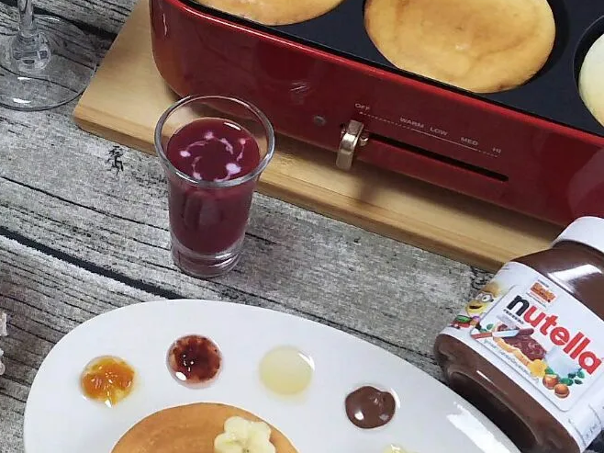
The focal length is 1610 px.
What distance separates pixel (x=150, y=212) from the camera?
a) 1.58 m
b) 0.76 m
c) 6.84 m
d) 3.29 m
b)
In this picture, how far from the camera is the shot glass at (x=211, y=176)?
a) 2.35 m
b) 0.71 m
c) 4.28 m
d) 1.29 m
b)
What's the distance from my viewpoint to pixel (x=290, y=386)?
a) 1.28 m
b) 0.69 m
b)
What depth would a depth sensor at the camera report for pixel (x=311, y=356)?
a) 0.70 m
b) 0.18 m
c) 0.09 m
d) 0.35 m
a)
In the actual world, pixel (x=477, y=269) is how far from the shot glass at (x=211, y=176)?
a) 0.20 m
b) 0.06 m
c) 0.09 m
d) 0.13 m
d)
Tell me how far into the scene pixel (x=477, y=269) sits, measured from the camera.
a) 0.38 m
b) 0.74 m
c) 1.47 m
b)
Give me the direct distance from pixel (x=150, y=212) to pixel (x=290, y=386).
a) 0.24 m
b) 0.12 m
b)
